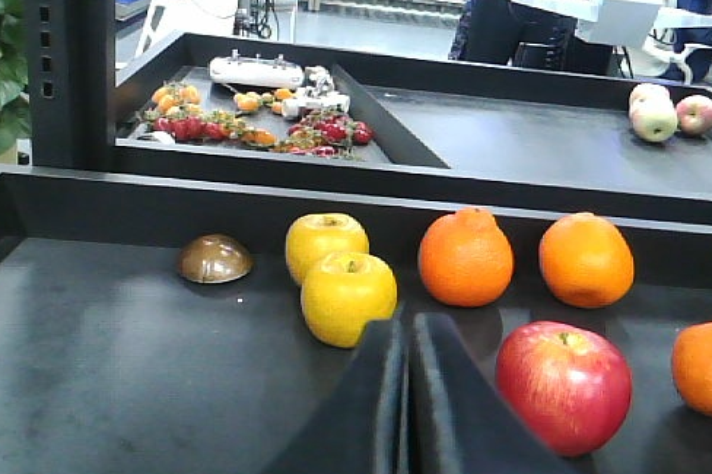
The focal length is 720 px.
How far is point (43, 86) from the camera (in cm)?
72.6
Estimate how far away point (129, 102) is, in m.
1.108
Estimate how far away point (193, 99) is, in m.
1.210
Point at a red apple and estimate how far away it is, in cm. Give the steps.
Position in the image: (698, 114)
Edge pixels: (697, 95), (697, 134)
Size in pixels = 134 - 95 = 39 px
Real size: about 7.9 cm
Distance from the camera = focal length * real size / size in pixels = 720 * 7.9 / 39 = 145.8 cm
